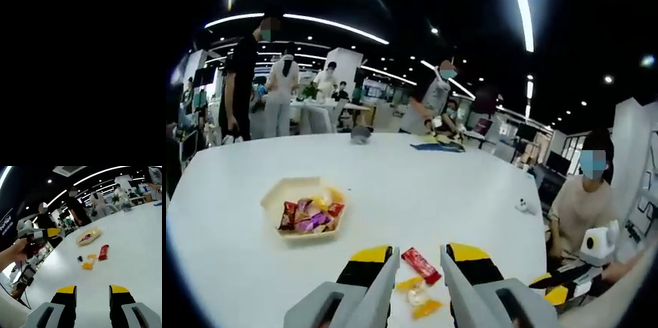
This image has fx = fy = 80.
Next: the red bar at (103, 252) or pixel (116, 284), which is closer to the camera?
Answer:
pixel (116, 284)
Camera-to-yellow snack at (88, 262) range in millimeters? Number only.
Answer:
293
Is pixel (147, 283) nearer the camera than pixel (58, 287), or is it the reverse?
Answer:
pixel (147, 283)
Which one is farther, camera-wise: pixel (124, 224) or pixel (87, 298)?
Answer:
pixel (124, 224)
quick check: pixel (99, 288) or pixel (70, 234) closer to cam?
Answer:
pixel (99, 288)
